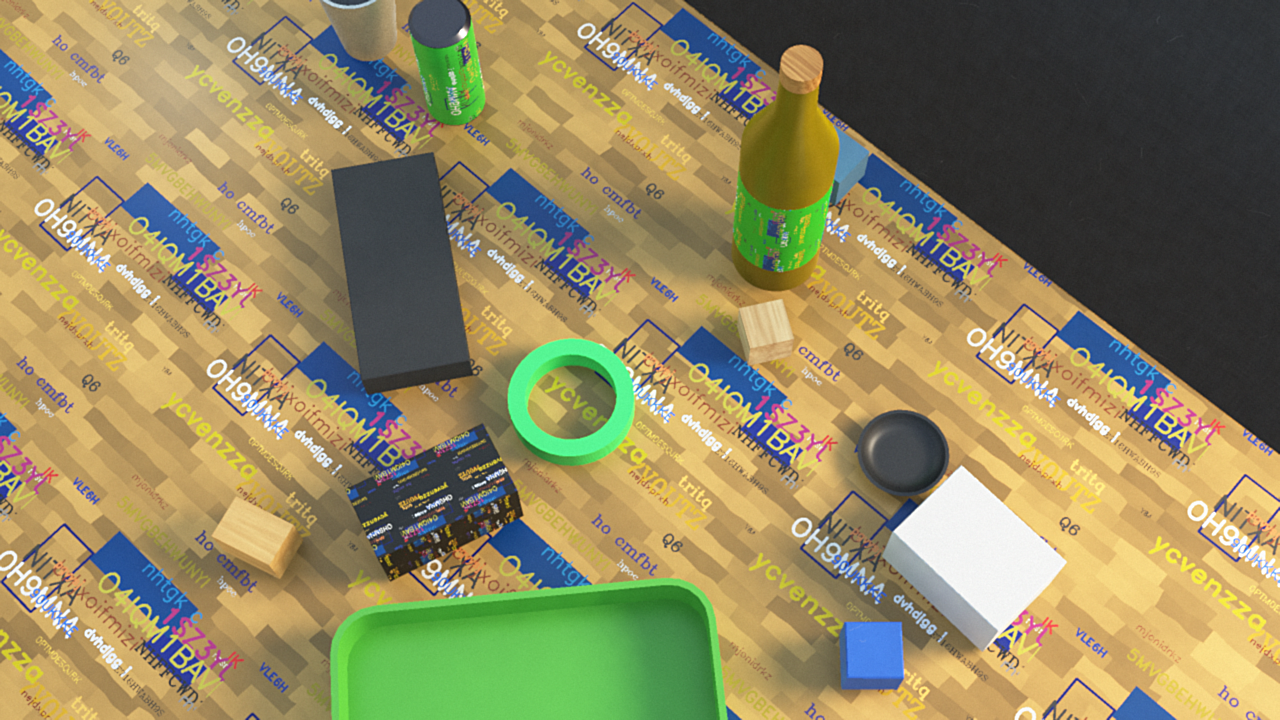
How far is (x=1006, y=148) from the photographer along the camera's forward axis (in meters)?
1.959

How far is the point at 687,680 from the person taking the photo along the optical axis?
52.51 inches

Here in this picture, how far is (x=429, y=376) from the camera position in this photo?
1.422 meters

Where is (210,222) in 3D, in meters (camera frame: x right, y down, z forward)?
(-0.379, -0.121, 1.497)

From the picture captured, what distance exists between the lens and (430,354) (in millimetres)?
1409

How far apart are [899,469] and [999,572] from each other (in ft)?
0.454

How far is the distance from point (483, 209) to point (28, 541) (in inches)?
18.55

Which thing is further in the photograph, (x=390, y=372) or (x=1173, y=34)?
(x=1173, y=34)

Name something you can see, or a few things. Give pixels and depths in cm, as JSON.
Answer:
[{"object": "bowl", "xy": [903, 452], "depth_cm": 140.4}, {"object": "block", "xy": [257, 537], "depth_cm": 134.3}]

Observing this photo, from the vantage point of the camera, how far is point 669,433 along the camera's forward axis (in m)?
1.417

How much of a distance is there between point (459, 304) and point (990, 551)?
479mm

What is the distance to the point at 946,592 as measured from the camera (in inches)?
51.60

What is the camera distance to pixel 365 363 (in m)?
1.407

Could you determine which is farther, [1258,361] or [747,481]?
[1258,361]

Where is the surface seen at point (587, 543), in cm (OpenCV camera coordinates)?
(-4.3, 14.9, 138.1)

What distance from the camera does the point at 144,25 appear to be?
1.578 m

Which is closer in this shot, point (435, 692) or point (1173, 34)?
point (435, 692)

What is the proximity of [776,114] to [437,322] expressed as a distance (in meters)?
0.350
